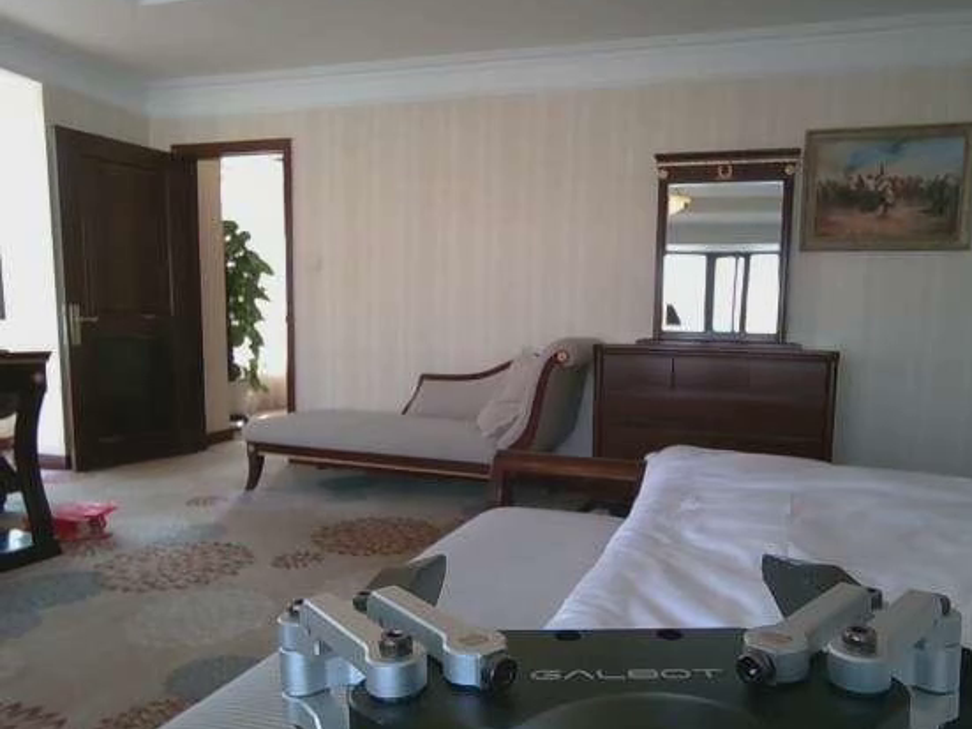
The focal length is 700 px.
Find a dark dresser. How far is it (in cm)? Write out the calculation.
Position in the image: (759, 399)
Edge pixels: (595, 400), (833, 402)
Span in pixels = √((833 - 595)² + (402 - 400)²) = 238 px
Real span ≈ 112.6 cm
Depth = focal length · real span / span in pixels = 700 · 112.6 / 238 = 331.2 cm
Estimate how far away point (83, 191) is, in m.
4.04
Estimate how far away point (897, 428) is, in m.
3.58
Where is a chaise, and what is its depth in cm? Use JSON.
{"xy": [519, 405], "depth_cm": 348.6}
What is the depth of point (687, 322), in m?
3.78
